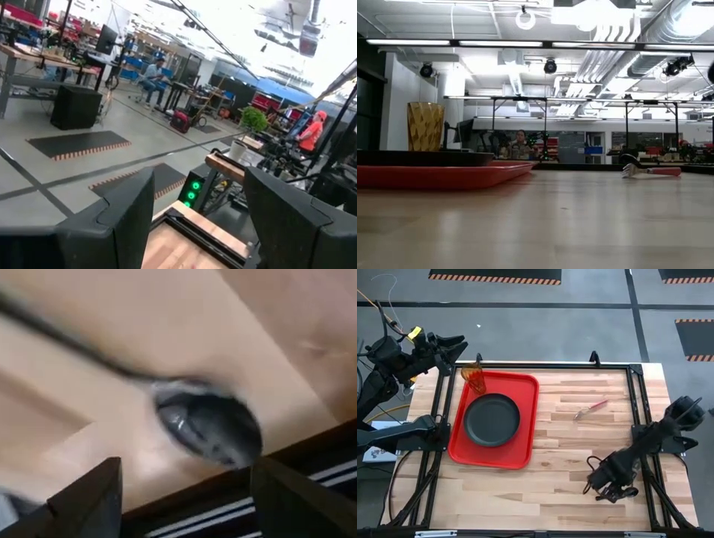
> 0.1 meters forward along the gripper axis — would that still leave it short of the spoon at [205, 424]?
no
> Sighting down the gripper, is the spoon at [205, 424] within 0.03 meters of that line?
yes
